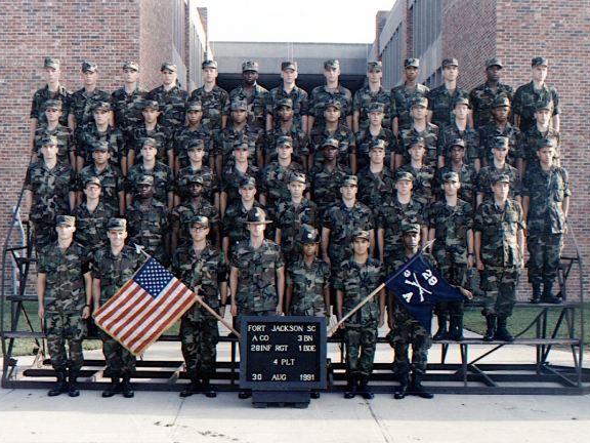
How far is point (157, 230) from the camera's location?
26.3ft

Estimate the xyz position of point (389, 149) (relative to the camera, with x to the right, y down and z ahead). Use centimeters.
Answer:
(131, -100, 883)

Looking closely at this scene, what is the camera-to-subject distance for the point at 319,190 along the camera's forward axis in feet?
27.7

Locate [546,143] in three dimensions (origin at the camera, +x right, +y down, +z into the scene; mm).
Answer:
(3301, -1029, 8378)

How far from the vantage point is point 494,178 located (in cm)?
814

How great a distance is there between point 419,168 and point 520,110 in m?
2.02

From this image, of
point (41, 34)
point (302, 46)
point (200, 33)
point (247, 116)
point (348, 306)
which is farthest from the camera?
point (302, 46)

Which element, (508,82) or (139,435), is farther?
(508,82)

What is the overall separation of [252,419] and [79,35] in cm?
1087

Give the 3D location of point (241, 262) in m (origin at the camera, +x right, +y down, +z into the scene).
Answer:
(-0.64, 0.48, 7.57)

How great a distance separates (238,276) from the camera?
767 centimetres

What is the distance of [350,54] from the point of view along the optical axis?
1450 inches

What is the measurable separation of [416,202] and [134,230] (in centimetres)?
355

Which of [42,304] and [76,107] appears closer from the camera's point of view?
[42,304]

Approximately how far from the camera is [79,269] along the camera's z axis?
25.1ft

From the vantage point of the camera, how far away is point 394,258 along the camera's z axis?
25.8ft

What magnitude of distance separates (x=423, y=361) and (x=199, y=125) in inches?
171

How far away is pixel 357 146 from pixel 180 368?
4.04 m

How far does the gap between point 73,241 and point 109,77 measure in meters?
7.58

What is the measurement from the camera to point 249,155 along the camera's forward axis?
8.54m

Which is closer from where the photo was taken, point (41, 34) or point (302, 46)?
point (41, 34)

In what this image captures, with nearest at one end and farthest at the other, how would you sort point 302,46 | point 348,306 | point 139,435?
point 139,435 → point 348,306 → point 302,46

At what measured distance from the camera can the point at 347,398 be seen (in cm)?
765
